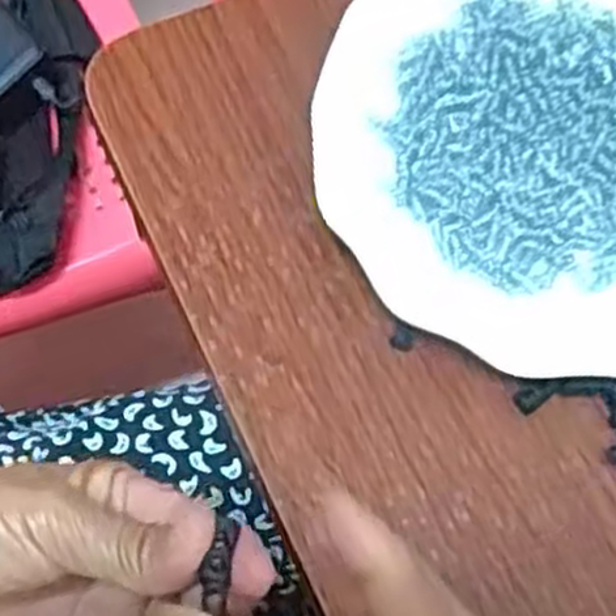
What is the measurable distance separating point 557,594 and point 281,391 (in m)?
0.128

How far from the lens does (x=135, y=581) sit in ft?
0.850

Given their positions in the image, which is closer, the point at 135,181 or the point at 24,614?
the point at 24,614

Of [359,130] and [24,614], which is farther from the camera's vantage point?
[359,130]

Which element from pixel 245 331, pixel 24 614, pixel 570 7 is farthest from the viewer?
pixel 570 7

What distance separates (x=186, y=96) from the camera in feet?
1.384

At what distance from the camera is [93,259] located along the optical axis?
620 mm

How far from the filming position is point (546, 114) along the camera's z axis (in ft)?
1.393

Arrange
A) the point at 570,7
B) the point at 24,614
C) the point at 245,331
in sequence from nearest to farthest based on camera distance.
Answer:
the point at 24,614, the point at 245,331, the point at 570,7

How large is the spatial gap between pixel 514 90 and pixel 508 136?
0.019 metres

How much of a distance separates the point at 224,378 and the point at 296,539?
0.068m

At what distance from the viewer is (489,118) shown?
1.380 ft

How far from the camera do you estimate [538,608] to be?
368mm

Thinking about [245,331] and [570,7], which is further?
[570,7]

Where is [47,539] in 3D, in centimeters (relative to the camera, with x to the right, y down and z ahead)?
(-7.3, 6.5, 26.2)

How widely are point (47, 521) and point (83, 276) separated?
37.2cm

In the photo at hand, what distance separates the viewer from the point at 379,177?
0.409 metres

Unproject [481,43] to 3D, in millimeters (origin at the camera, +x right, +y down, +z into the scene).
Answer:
(66, -103, 429)

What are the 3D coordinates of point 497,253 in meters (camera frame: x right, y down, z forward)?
(0.072, -0.020, 0.407)

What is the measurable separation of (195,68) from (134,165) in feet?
0.164

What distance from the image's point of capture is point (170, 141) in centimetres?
41.5

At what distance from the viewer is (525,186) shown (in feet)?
1.366

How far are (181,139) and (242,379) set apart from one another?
107 mm
